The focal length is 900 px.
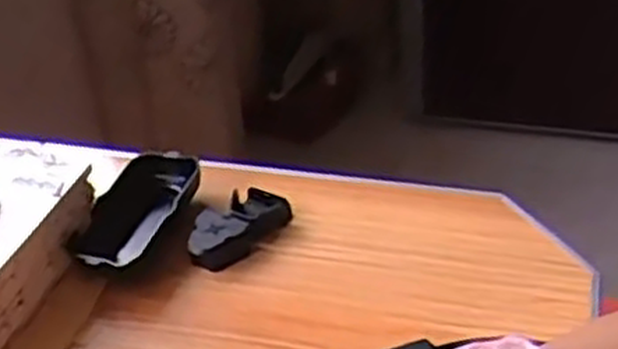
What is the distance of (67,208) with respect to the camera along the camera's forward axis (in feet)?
1.860

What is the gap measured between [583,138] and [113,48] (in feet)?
3.364

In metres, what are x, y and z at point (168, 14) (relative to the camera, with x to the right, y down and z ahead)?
(-0.236, -0.268, 1.516)

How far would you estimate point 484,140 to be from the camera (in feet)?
6.674

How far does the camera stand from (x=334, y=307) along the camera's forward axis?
1.733 ft

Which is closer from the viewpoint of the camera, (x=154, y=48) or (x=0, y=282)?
(x=0, y=282)

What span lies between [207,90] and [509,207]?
117.0cm

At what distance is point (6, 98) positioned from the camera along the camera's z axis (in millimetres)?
1734

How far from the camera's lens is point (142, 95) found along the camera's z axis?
5.639 ft

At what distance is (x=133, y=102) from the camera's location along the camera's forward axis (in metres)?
1.738

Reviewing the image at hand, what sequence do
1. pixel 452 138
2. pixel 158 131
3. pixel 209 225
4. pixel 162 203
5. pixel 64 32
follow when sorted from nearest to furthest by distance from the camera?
pixel 209 225
pixel 162 203
pixel 64 32
pixel 158 131
pixel 452 138

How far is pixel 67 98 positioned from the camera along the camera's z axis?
5.686ft

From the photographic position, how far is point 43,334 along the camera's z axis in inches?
20.78

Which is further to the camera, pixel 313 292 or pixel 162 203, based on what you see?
pixel 162 203

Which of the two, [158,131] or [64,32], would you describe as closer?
[64,32]

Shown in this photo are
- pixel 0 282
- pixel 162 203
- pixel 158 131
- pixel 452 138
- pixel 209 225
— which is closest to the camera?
pixel 0 282

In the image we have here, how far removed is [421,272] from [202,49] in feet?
3.681

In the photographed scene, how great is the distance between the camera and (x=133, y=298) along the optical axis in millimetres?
550

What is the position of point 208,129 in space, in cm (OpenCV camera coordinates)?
(-20.2, -9.1, 180.8)

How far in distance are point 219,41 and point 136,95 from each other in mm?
237

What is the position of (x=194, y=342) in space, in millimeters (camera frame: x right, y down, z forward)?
(-66, 97, 515)

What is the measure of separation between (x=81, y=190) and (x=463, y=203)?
0.251m

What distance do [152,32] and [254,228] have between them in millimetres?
1059
